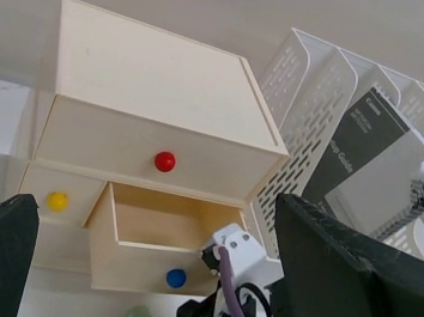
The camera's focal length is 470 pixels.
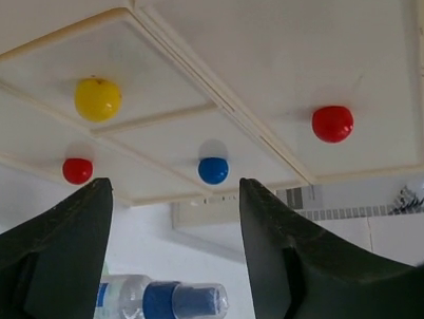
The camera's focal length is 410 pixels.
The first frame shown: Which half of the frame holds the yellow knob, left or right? Left.
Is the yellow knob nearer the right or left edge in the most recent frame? Left.
